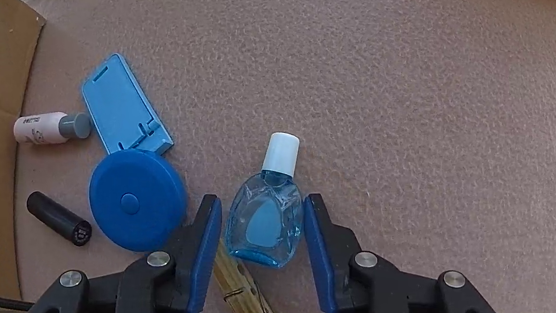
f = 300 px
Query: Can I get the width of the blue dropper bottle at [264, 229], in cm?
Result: 2.6 cm
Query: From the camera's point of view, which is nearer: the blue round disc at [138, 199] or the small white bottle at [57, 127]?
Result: The blue round disc
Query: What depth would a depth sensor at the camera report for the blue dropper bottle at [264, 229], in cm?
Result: 10.6 cm
